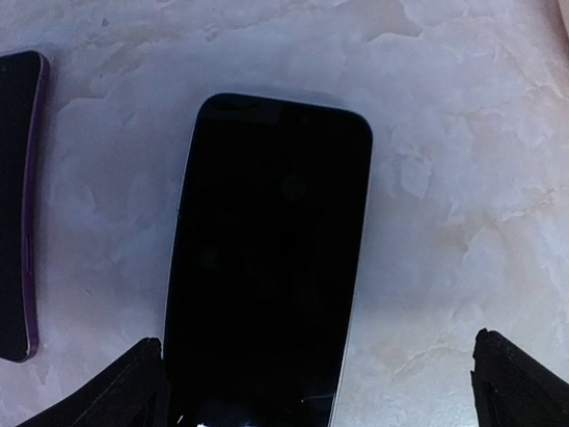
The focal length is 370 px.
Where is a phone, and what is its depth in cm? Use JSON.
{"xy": [266, 250], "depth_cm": 13.2}
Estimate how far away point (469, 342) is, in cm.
14.3
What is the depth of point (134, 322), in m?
0.131
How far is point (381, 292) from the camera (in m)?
0.143
